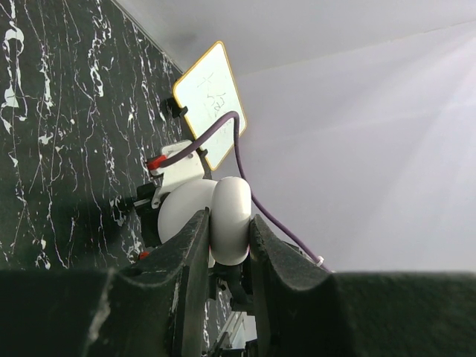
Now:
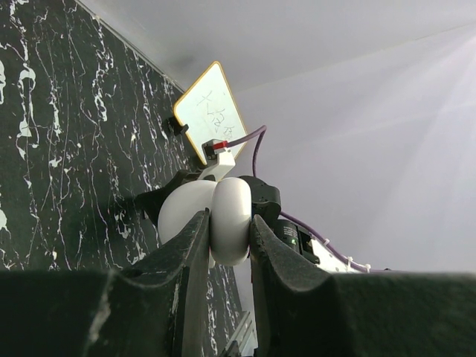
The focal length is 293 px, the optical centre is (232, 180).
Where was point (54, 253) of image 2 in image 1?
[43, 241]
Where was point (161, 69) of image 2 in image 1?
[160, 46]
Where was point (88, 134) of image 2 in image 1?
[82, 110]
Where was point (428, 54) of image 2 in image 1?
[436, 48]
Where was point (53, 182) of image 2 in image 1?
[42, 161]
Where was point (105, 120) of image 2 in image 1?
[101, 95]
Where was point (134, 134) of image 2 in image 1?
[131, 113]
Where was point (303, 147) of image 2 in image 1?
[303, 137]
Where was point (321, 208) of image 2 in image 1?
[318, 201]
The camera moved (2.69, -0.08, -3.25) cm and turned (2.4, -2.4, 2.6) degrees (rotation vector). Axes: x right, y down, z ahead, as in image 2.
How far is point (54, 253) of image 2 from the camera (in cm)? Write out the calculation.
In image 1: (43, 241)
Lens distortion: small
Without the rotation = (43, 241) rotated by (-2.4, 2.4, -2.6) degrees = (61, 260)
Shift in x = 61 - 54 = 7 px, too small to triangulate
Depth by eye ≈ 32.1 cm
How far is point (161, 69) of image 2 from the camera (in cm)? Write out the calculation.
In image 1: (160, 46)
Lens distortion: small
Without the rotation = (160, 46) rotated by (-2.4, 2.4, -2.6) degrees = (168, 65)
Shift in x = 168 - 161 = 7 px, too small to triangulate
Depth by eye ≈ 76.6 cm
